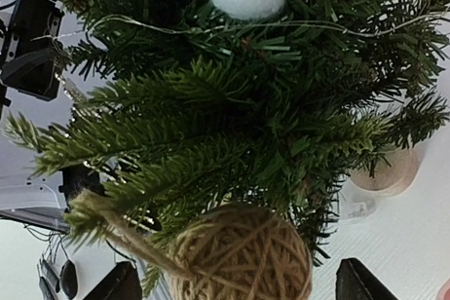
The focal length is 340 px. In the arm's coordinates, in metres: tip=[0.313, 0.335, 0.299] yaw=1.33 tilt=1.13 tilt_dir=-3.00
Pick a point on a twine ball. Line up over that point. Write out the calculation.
Twine ball: pixel (243, 270)
Spot straight below the gripper: (240, 280)
Offset right in the picture ≈ 0.000 m
Offset up in the picture ≈ 0.003 m
Picture right, in the arm's axes = (cos(yaw), sin(yaw)) = (cos(1.33), sin(1.33)) = (0.238, 0.971)
Picture up, in the arm's axes = (-sin(yaw), cos(yaw)) = (-0.971, 0.238)
Move = offset right × picture right + offset up × picture up = 0.000 × (0.238, 0.971) + 0.003 × (-0.971, 0.238) = (-0.003, 0.001) m
Goal = tip + move = (0.313, 0.335) + (-0.003, 0.001) = (0.310, 0.336) m
Distance to move = √((-0.003)² + 0.001²) = 0.003 m
Lined up before the move (within 0.02 m)? 0.003 < 0.02, so yes
